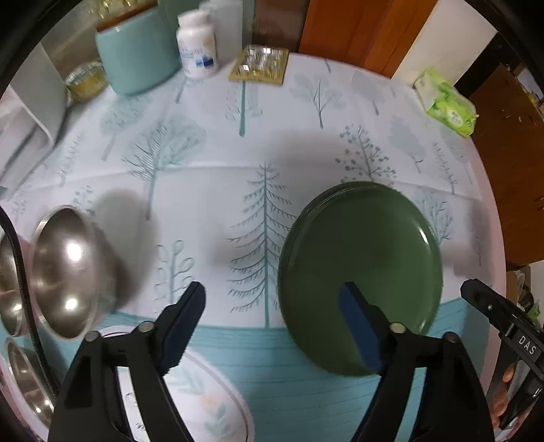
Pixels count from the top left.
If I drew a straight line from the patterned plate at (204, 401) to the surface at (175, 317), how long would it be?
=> 5.1 in
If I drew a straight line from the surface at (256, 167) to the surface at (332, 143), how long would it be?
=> 3.5 in
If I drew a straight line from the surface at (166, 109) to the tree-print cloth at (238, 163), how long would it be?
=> 5.1 in
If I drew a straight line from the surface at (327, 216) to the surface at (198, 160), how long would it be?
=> 5.2 in
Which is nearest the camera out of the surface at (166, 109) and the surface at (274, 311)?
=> the surface at (274, 311)
